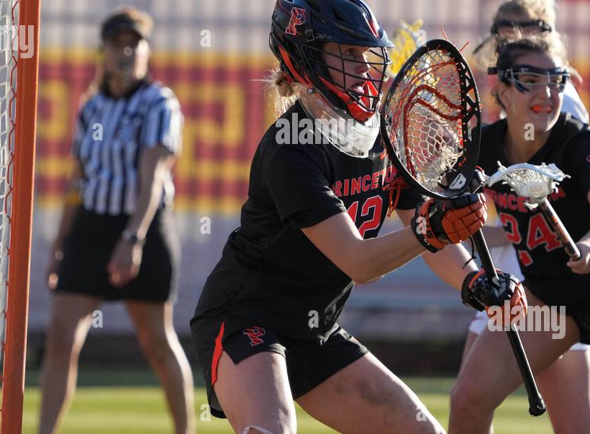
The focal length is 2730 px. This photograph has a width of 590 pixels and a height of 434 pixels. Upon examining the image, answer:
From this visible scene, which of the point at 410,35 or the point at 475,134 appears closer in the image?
the point at 475,134

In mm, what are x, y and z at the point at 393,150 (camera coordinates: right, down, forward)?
(289, -197, 8027)

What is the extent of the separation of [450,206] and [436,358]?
14.4 m

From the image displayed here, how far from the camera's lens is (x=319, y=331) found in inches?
361

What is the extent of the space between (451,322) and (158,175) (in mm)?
6972

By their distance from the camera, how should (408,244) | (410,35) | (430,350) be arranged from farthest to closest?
1. (430,350)
2. (410,35)
3. (408,244)

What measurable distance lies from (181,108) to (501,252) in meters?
9.72

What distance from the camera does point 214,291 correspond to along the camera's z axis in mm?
9219

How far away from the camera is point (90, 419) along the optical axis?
16488 mm

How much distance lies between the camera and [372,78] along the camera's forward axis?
912 cm

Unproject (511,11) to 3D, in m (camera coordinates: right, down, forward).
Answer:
(0.91, -0.86, 11.48)

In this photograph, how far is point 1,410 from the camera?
8786 millimetres

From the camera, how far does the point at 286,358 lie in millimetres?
9050

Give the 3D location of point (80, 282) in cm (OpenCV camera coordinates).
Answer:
(-118, 36, 1506)

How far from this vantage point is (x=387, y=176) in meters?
9.33

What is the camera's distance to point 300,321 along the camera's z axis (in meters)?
9.05

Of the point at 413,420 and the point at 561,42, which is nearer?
the point at 413,420

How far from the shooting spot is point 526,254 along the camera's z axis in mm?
10858

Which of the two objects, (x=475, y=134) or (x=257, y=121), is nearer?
(x=475, y=134)

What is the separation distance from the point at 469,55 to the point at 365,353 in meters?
10.4

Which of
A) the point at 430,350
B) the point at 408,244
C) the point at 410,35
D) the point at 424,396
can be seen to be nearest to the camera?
the point at 408,244

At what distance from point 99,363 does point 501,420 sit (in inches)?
206

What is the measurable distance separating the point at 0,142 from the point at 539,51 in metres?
2.43
